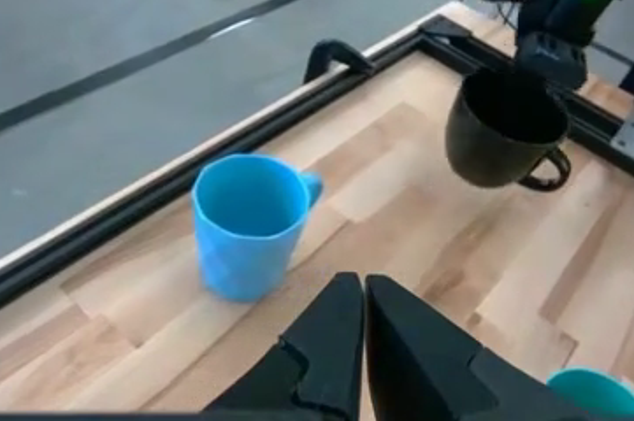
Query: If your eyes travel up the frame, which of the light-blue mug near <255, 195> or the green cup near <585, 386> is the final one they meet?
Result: the light-blue mug
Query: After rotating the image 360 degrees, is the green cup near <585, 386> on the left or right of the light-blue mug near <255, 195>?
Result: right
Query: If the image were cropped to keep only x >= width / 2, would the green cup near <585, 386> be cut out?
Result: no
